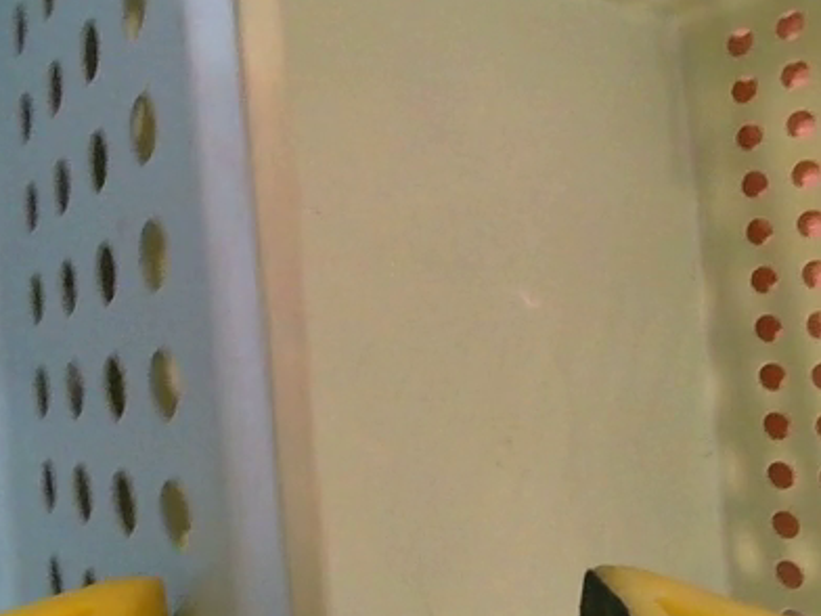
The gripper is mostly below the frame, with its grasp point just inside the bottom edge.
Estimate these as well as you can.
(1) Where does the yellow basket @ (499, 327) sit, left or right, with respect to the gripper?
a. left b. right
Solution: b
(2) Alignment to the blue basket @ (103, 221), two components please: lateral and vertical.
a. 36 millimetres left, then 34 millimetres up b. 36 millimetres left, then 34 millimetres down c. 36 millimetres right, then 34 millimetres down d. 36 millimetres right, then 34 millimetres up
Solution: a
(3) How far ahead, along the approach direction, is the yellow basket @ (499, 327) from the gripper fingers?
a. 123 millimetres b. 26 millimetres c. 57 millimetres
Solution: a
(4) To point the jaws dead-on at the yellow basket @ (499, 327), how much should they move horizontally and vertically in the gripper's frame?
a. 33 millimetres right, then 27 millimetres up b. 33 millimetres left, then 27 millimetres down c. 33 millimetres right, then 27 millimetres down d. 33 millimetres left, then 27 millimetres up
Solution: c
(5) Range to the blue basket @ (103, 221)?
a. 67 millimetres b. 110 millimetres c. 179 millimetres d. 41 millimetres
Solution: b
